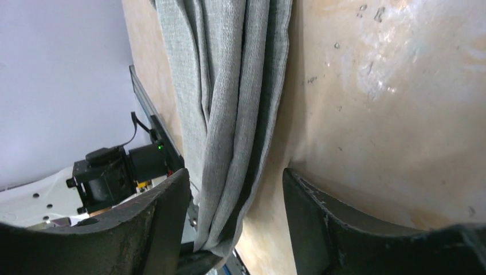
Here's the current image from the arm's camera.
TCP to the cloth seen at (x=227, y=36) along tool axis: 3.7 centimeters
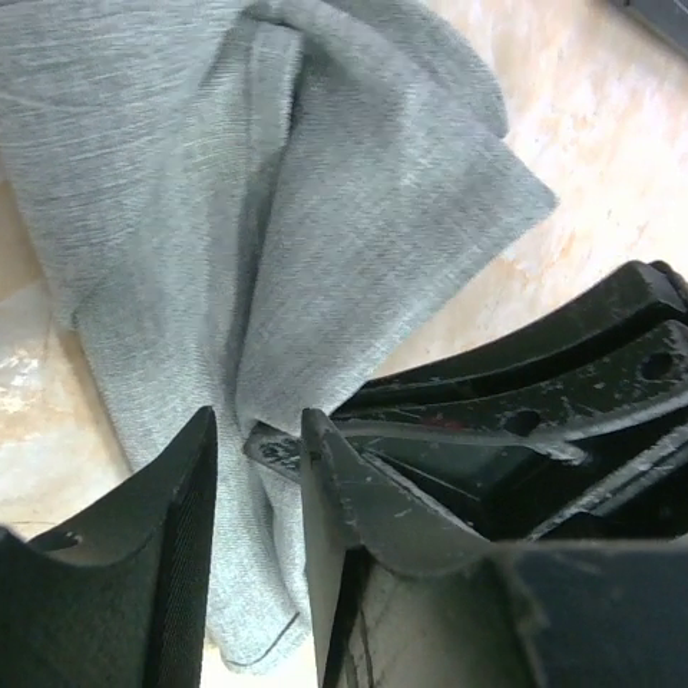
TCP to the cloth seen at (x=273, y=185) along tool axis: 6.2 centimeters
